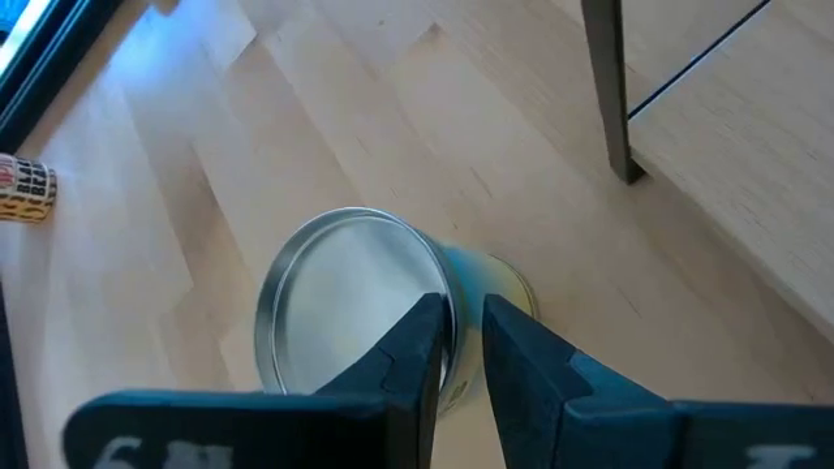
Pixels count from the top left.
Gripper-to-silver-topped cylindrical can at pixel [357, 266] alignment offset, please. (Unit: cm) left 2.9 centimetres; up 0.4 centimetres
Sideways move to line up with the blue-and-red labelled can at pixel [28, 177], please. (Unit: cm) left 34.9 centimetres
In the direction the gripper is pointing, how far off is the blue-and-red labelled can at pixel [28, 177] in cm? 25.8 centimetres
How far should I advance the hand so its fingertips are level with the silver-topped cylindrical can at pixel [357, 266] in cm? 2.1 centimetres
